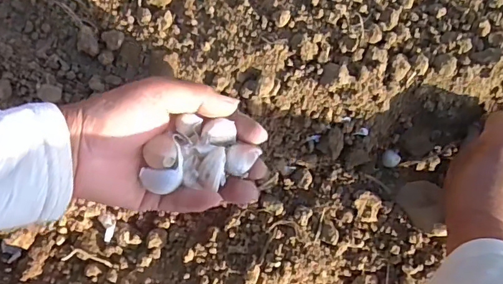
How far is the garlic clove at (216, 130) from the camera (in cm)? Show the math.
Edge pixels: (201, 132), (236, 132)
Actual size ≈ 2.4 cm
Size in pixels = 236 - 201 = 35 px
Focal length ≈ 490 px
Depth = focal length · actual size / size in pixels = 490 · 2.4 / 35 = 33.6 cm
